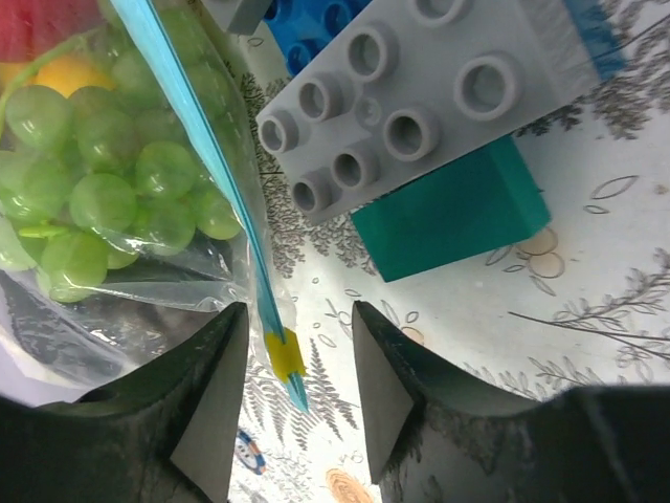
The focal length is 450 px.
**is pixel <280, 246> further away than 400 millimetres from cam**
no

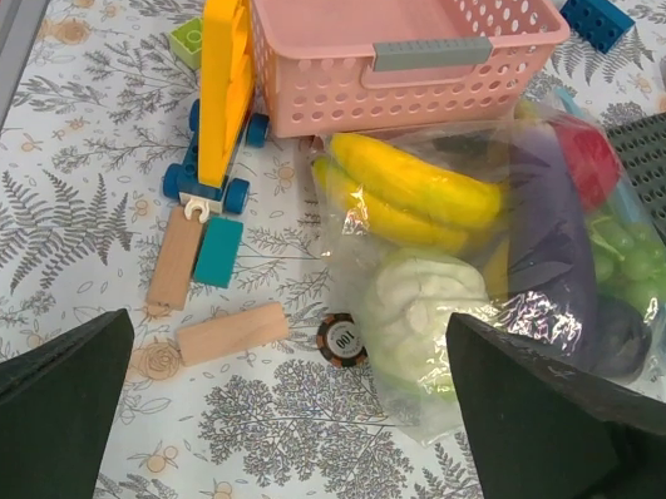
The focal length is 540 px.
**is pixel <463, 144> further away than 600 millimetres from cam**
no

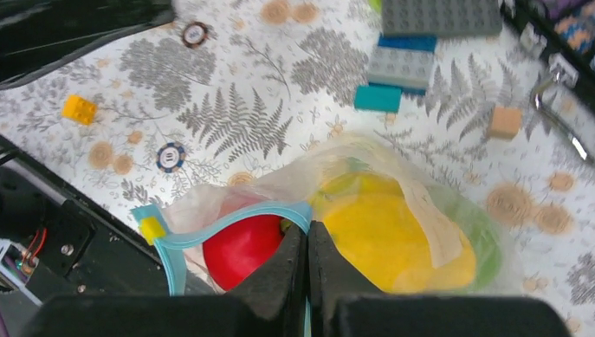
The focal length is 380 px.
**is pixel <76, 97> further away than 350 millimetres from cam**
yes

